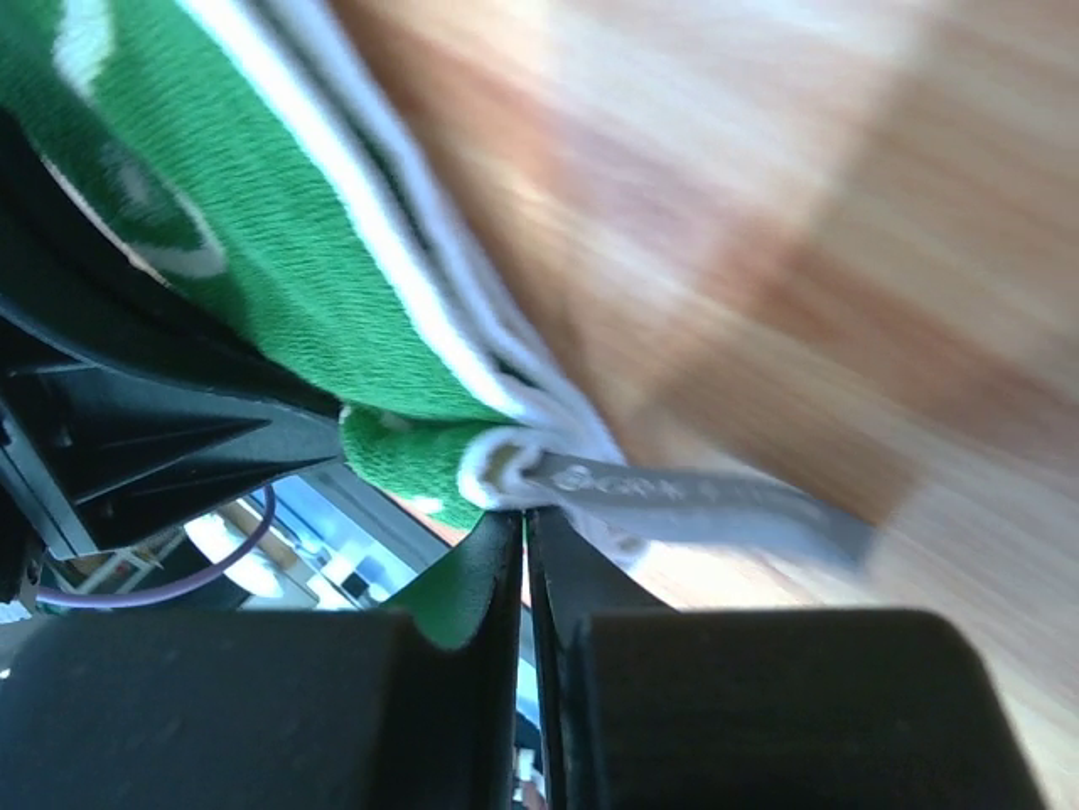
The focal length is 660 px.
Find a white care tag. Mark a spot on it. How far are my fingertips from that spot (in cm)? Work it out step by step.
Where the fingertips would meet: at (527, 491), depth ≈ 14.9 cm
White care tag: at (732, 510), depth ≈ 10.7 cm
Forward = object depth - fingertip depth = 10.7 - 14.9 = -4.2 cm
Right of the fingertips ≈ 3.4 cm
Down from the fingertips ≈ -0.3 cm
Total distance = √(forward² + right² + down²) = √((-4.2)² + 3.4² + (-0.3)²) = 5.4 cm
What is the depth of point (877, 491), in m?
0.09
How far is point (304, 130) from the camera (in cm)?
9.0
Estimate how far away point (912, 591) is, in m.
0.10
